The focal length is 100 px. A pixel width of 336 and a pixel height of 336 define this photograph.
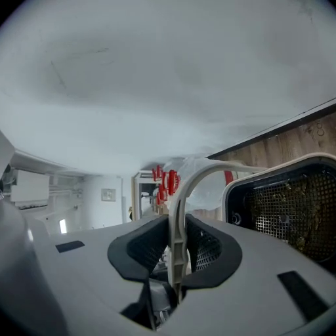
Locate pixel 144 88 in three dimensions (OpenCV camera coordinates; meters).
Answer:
(-0.063, -0.203, 0.212)

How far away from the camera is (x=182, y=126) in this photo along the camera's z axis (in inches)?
15.54

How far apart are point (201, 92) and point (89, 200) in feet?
12.574

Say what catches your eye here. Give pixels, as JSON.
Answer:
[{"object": "bin", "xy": [296, 203]}]

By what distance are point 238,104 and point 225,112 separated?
2.11 inches

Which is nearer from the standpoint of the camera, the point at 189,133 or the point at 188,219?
the point at 188,219

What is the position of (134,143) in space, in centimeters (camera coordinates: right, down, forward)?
(-19.2, -14.1, 55.1)

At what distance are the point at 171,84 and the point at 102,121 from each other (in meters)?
0.300

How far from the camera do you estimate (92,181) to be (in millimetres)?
2809

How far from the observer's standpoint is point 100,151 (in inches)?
25.99

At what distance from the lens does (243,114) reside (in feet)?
0.899

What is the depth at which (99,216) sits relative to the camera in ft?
8.957

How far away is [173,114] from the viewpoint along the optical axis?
0.317 metres

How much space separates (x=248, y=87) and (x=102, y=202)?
3.757m

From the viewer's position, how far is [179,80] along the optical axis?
18.7 cm

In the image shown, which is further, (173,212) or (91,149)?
(91,149)

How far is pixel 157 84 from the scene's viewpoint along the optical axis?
0.202 meters

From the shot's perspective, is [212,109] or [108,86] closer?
[108,86]
